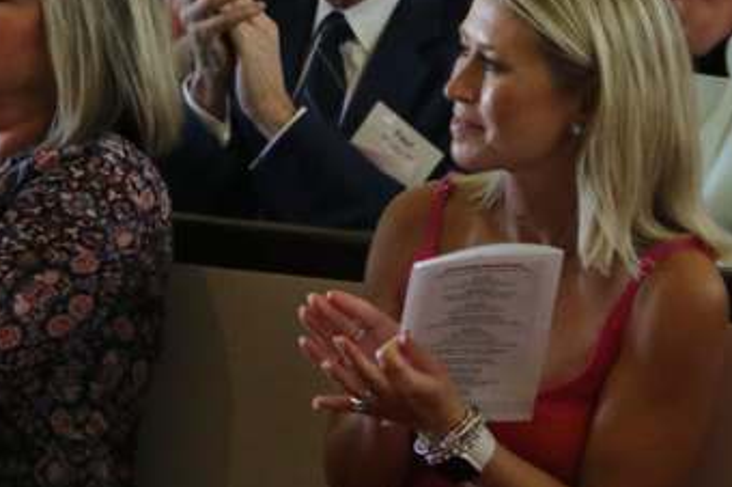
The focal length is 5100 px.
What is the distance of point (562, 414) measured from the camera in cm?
498

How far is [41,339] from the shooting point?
17.4 ft

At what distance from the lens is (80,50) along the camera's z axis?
18.5ft

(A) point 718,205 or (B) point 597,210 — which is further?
(A) point 718,205

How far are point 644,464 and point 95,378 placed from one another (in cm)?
79

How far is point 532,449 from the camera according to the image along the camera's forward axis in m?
5.00

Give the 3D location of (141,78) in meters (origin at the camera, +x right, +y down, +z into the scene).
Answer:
(-0.25, -0.18, 5.67)

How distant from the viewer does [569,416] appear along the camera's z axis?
498cm

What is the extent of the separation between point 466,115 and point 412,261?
0.21 metres

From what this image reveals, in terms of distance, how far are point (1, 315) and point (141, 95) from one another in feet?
1.54

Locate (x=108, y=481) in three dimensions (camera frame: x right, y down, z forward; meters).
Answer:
(-0.28, 0.26, 5.50)

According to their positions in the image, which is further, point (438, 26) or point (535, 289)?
point (438, 26)

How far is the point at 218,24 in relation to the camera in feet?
22.0

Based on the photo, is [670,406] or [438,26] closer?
[670,406]

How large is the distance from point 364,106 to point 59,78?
49.0 inches

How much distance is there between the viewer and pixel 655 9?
5.10 metres

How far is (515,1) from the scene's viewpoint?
5092 millimetres

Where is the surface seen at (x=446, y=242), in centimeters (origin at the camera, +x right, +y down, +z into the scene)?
(8, 0, 528)

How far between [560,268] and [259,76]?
1.80 meters

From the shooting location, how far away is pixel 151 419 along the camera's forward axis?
5.85 m

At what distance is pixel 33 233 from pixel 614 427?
768mm
